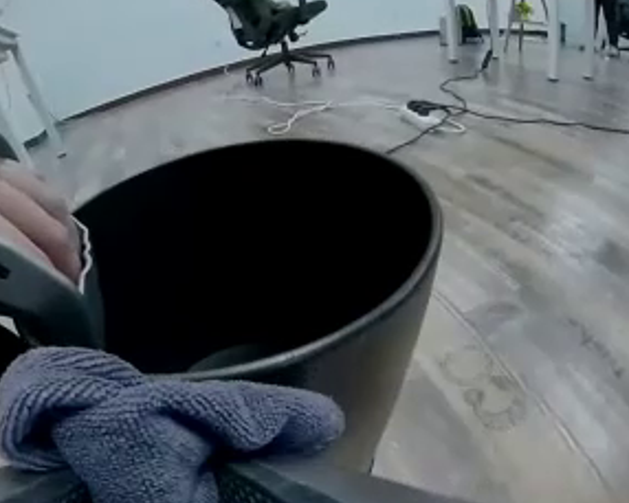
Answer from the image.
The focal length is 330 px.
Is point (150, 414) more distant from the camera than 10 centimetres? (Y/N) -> N
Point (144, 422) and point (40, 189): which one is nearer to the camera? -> point (144, 422)
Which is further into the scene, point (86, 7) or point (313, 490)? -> point (86, 7)
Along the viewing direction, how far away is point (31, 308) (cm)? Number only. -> 9.7
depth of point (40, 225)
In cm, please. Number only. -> 10.6
